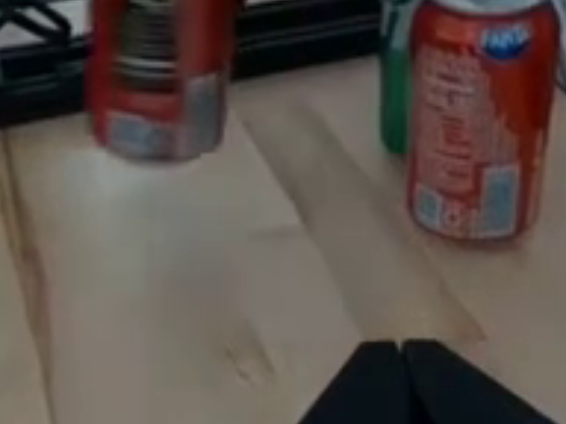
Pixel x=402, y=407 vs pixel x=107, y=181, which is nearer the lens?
Pixel x=402, y=407.
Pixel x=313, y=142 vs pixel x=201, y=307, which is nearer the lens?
Pixel x=201, y=307.
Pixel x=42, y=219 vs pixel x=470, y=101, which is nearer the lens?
Pixel x=470, y=101.
